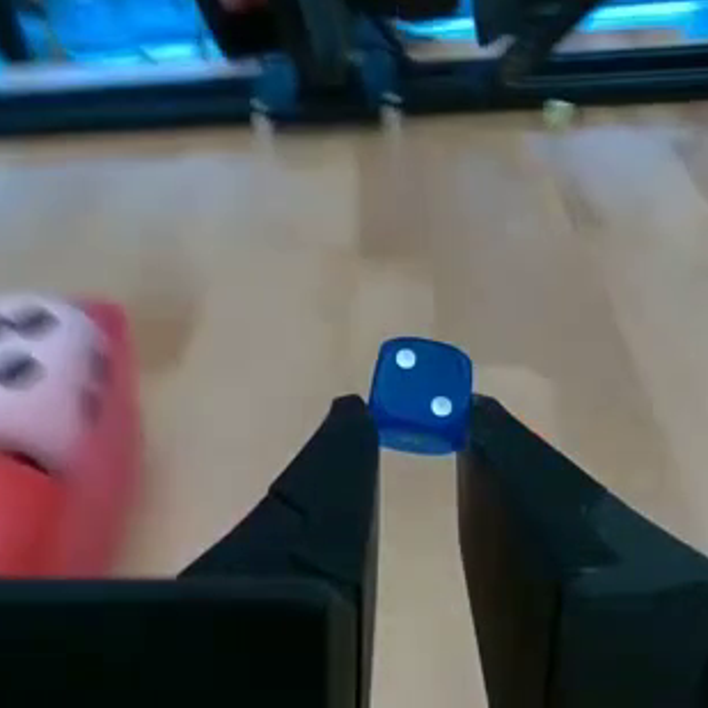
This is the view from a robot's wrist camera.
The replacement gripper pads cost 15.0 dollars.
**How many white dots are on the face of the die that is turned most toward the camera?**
Two dots

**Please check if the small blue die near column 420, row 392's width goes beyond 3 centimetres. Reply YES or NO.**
NO

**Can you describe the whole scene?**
Two black gripper fingers hold a blue die above a pale wooden surface. A blurry red and pinkish-white object with dark spots sits at the left edge. Along the top there is a dark frame with bright blue areas behind it.

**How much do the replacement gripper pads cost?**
The replacement gripper pads cost 15.0 dollars.

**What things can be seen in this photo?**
A blue die, black gripper fingers, a red and pinkish-white object, a wooden surface

